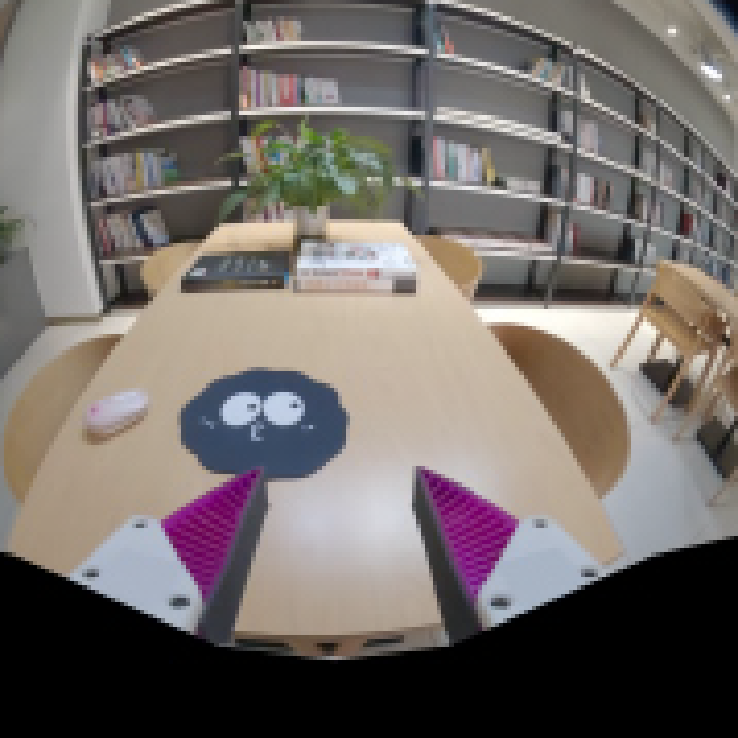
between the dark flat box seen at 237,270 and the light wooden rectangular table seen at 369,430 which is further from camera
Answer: It would be the dark flat box.
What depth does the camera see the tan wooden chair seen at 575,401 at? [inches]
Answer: Depth: 25.0 inches.
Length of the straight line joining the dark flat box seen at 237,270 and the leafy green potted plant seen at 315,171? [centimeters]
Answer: My estimate is 30.9 centimeters.
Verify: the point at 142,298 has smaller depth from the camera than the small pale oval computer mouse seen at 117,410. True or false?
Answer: false
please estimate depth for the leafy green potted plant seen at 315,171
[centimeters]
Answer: Roughly 77.5 centimeters from the viewpoint.
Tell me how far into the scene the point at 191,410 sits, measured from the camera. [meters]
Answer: Somewhere near 0.438 meters.
